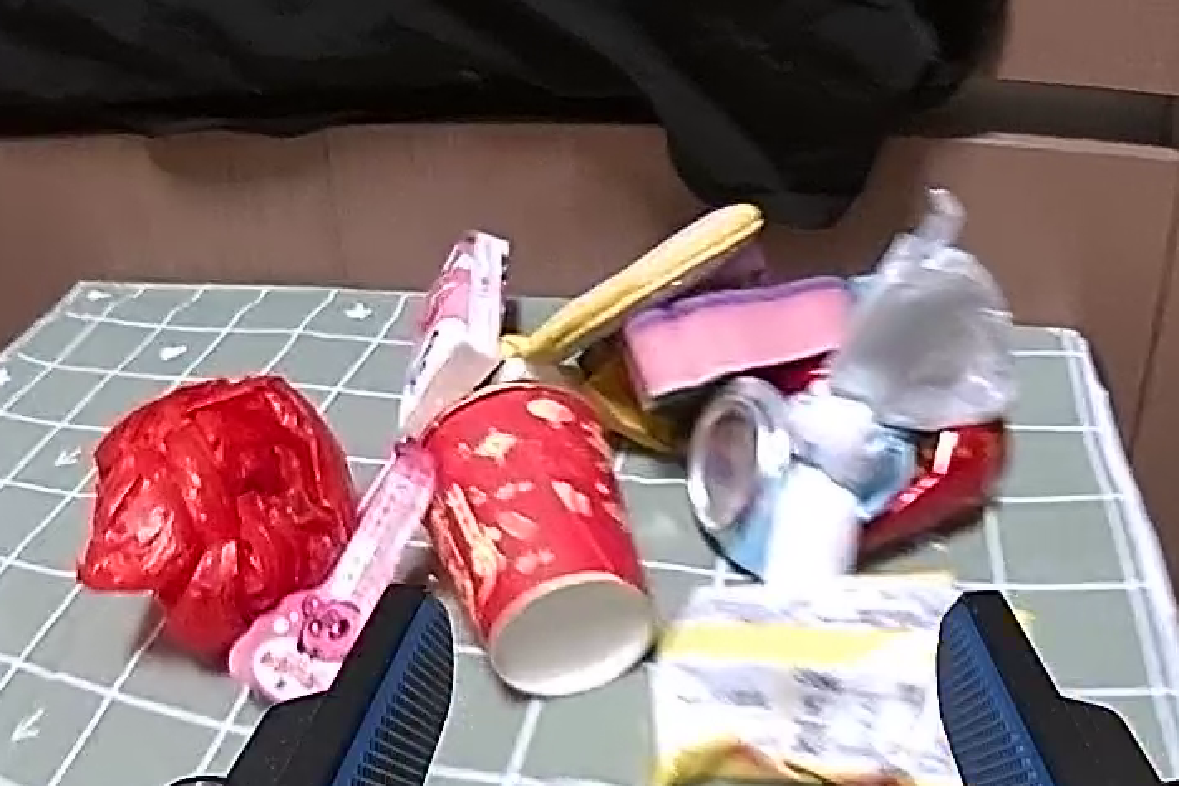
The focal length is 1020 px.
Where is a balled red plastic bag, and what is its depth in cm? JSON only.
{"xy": [219, 486], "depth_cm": 30.1}
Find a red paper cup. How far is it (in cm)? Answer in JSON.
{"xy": [533, 531], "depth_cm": 28.5}
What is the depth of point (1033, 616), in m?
0.32
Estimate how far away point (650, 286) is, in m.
0.36
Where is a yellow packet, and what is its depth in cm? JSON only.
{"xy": [810, 687], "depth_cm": 26.8}
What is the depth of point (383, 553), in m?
0.31
